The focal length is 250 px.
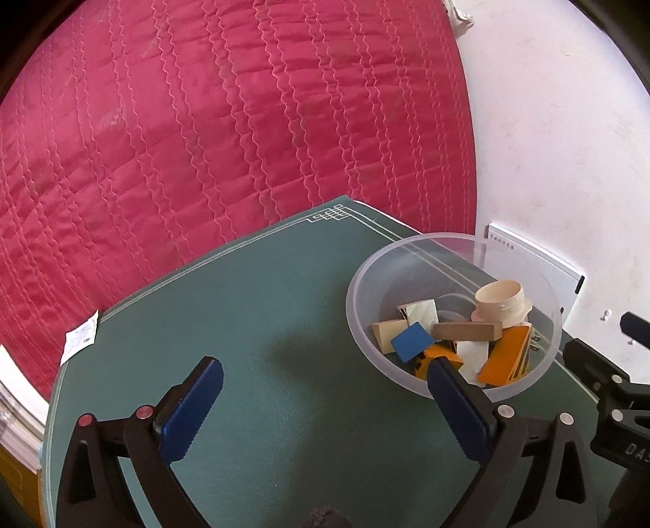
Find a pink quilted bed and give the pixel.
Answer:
[203,122]

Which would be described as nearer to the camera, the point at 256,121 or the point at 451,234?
the point at 451,234

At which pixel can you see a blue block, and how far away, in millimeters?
(411,341), 191 millimeters

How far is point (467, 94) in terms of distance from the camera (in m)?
0.520

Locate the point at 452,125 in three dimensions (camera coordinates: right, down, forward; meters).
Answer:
(0.362, -0.460, 0.546)

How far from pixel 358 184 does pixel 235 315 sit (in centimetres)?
40.4

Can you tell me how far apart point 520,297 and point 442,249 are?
143 millimetres

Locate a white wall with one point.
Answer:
[549,122]

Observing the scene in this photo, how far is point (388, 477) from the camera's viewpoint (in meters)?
0.138

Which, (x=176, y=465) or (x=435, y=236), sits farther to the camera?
(x=435, y=236)

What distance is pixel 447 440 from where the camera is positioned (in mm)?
148

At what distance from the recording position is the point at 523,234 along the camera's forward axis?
63.0 centimetres

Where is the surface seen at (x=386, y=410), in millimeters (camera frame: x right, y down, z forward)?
(48, 102, 181)

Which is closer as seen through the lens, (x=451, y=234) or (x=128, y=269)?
(x=451, y=234)

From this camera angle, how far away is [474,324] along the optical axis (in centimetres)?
17.6

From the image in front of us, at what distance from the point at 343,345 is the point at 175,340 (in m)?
0.233

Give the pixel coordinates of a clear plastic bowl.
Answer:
(358, 280)

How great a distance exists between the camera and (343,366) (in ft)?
0.737

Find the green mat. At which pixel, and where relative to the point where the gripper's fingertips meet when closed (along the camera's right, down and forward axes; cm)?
[252,317], offset (-9.2, 0.6, 17.1)

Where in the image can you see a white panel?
[540,268]

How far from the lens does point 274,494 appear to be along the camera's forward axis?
0.139 m

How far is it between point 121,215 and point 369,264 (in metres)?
0.474

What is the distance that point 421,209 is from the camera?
0.634 m
